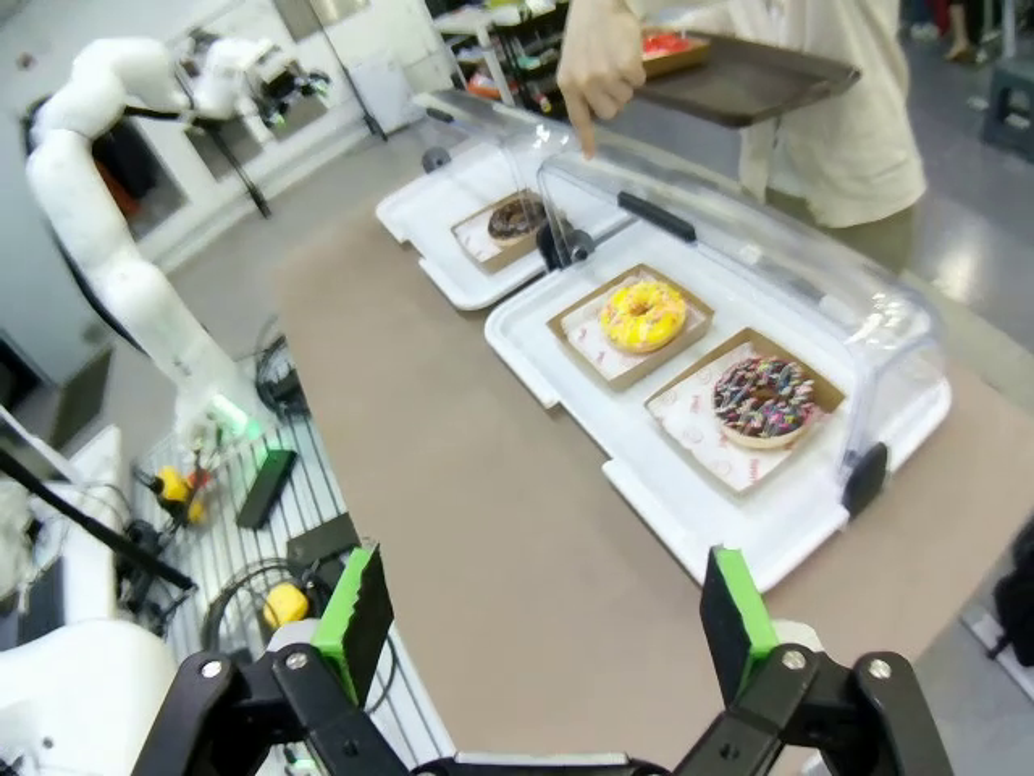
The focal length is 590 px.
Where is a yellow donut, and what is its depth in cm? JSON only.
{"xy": [643, 316], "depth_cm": 60.9}
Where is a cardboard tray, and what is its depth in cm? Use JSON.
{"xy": [651, 362], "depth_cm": 58.8}
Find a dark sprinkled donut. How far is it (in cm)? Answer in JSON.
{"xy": [514, 219], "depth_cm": 83.1}
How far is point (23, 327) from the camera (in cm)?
323.2
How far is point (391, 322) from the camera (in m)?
0.82
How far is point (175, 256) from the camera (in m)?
3.75
